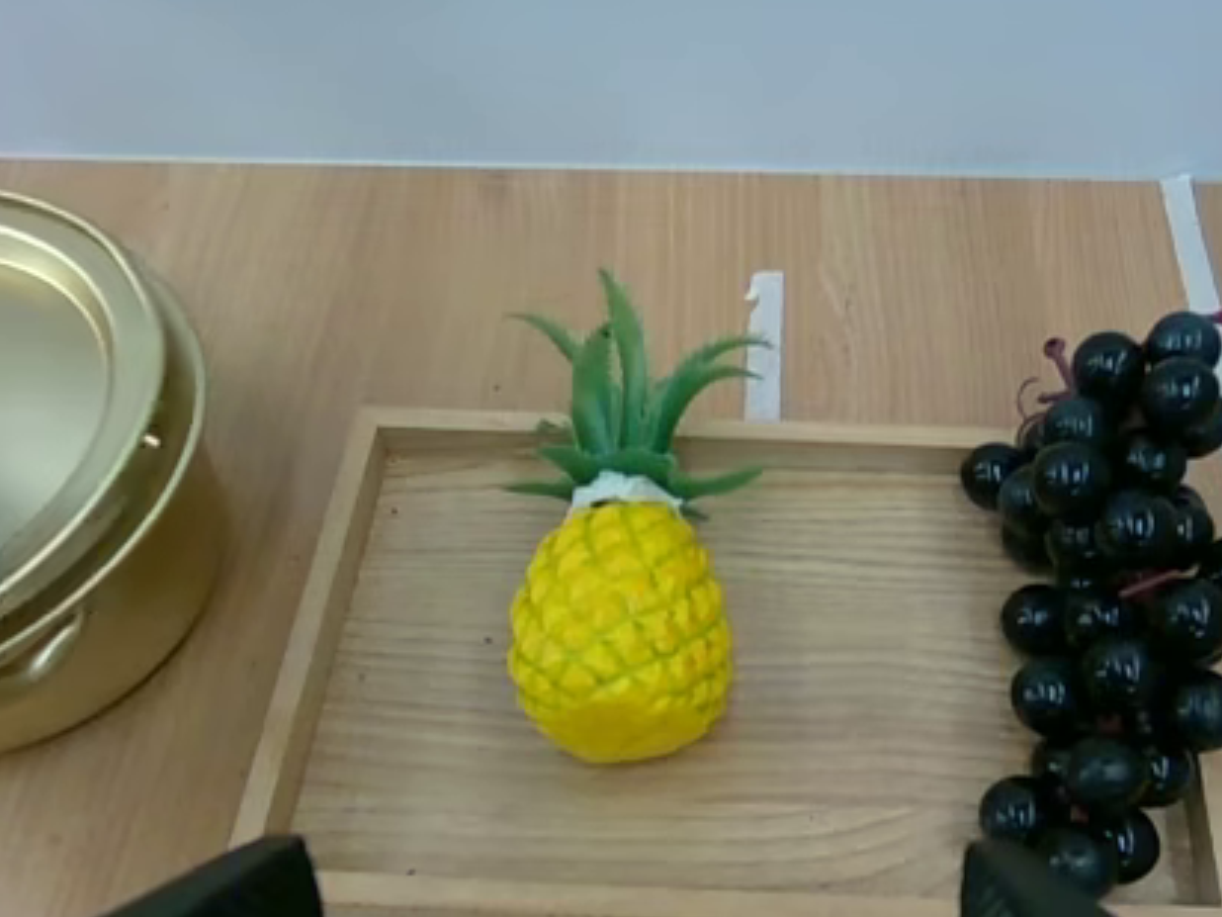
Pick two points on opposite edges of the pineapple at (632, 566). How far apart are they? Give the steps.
Physical size: about 12.5 cm
Opposite edges: (626, 762), (641, 326)
Apparent size = sqrt((641 - 626)^2 + (762 - 326)^2) = 436 px
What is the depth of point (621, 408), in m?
0.325
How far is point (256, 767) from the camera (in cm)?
30.5
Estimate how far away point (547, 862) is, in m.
0.309
